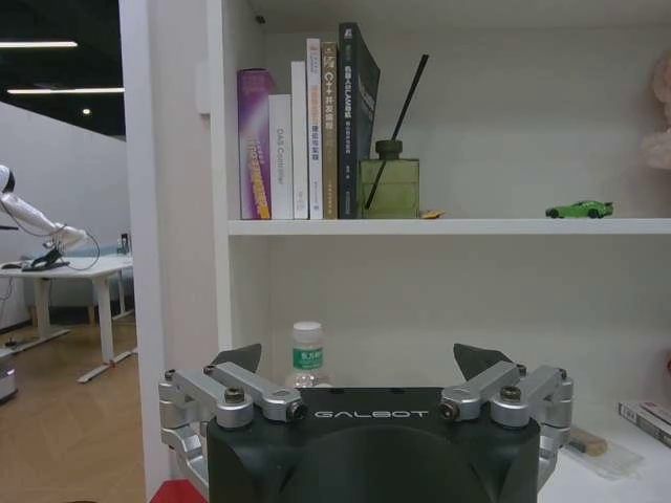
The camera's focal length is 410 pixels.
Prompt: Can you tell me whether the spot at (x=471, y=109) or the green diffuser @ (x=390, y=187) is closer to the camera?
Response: green diffuser @ (x=390, y=187)

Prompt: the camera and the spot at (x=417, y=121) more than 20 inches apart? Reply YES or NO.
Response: YES

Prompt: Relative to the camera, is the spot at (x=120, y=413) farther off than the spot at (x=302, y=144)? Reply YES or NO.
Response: YES

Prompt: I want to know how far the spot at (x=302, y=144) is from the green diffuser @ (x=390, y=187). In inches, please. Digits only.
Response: 5.8

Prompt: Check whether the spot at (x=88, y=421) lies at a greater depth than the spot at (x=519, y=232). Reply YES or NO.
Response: YES

